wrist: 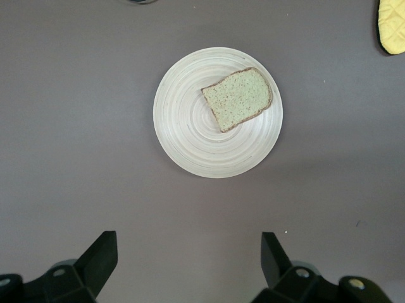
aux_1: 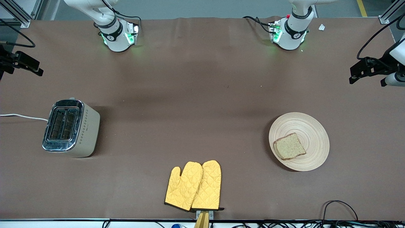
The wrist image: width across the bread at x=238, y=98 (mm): 141
